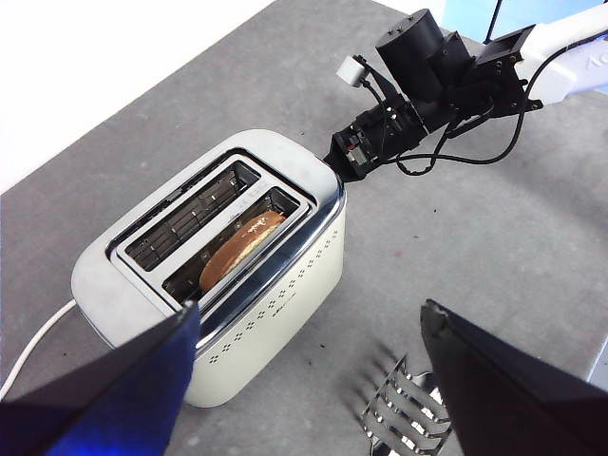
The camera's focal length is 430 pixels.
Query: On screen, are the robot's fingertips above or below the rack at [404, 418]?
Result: above
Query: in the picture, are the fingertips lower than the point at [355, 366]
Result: no
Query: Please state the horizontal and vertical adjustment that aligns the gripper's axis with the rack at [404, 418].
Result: 10.0 cm to the right, then 28.5 cm down
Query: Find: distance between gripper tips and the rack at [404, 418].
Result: 39.3 cm
